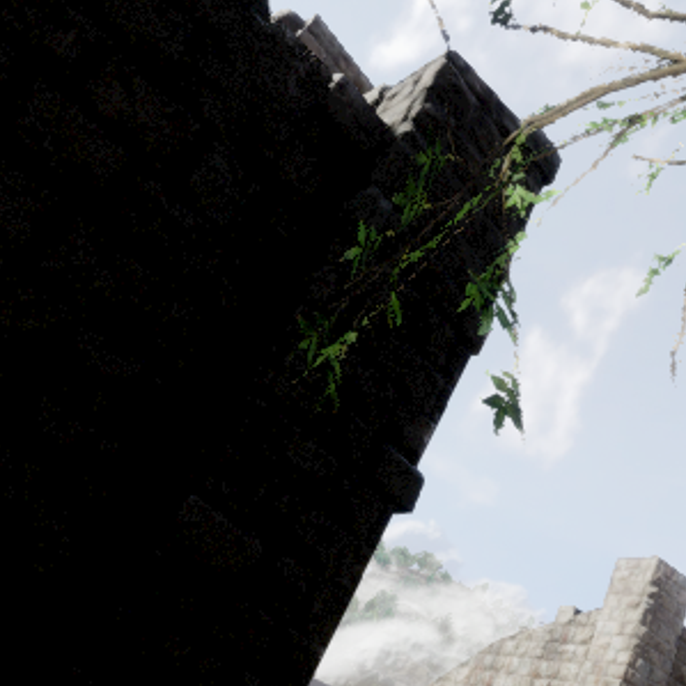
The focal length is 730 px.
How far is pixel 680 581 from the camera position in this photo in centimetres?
1593

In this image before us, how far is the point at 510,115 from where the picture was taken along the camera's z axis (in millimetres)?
6039

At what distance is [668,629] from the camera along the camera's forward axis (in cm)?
1535

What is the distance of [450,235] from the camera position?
17.7 ft

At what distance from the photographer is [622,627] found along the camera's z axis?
15401 millimetres
